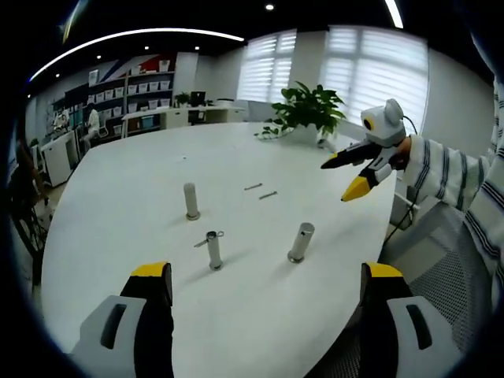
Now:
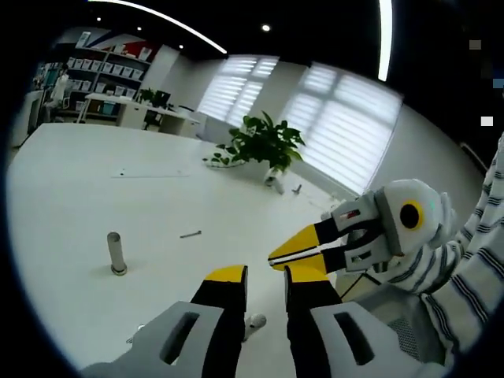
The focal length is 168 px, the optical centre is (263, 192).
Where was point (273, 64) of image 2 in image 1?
[293, 38]
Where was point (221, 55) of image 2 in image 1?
[240, 43]
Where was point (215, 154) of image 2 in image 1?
[264, 128]
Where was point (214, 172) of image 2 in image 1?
[268, 143]
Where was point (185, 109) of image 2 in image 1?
[225, 101]
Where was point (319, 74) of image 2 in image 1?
[340, 35]
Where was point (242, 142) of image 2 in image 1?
[287, 113]
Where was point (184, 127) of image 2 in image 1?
[229, 116]
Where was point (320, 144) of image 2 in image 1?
[364, 103]
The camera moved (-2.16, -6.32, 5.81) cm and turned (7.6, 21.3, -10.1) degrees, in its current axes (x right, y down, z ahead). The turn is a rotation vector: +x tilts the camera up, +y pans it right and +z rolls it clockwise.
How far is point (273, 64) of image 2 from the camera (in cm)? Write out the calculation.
In image 1: (293, 38)
Lens distortion: too large to triangulate
Estimated depth ≈ 265.9 cm
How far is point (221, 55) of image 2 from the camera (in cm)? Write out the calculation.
In image 1: (240, 43)
Lens distortion: too large to triangulate
Estimated depth ≈ 334.3 cm
